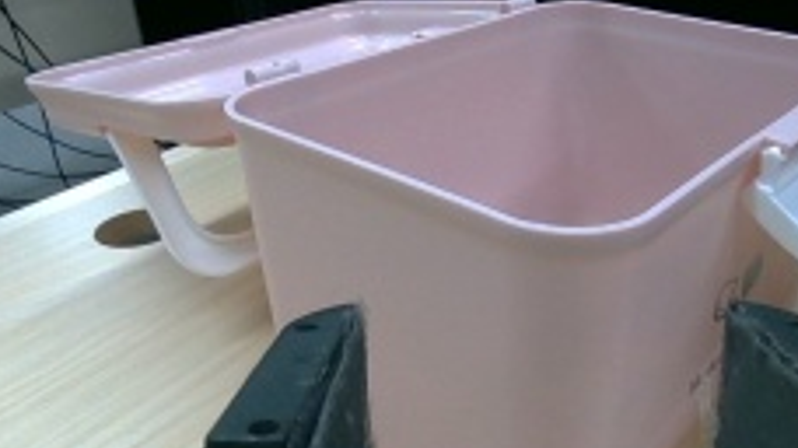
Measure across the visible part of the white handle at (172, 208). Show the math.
Physical size ~ 6.5 cm
Edge pixels: (120, 160), (236, 267)
Apparent size = sqrt((236 - 120)**2 + (267 - 160)**2) = 158 px
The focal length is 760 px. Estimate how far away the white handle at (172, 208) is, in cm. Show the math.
Distance from the camera = focal length * physical size / apparent size = 760 * 6.5 / 158 = 31.3 cm
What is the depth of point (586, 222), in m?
0.44
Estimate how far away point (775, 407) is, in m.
0.09
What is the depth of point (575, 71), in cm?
39.6
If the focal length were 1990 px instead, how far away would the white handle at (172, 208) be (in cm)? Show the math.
Distance from the camera = focal length * physical size / apparent size = 1990 * 6.5 / 158 = 81.9 cm
